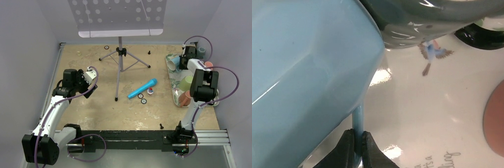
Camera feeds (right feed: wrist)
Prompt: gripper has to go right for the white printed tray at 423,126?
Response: Yes.

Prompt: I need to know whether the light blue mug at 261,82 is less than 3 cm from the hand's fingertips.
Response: No.

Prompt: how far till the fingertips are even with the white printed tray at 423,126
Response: Approximately 3.1 cm.

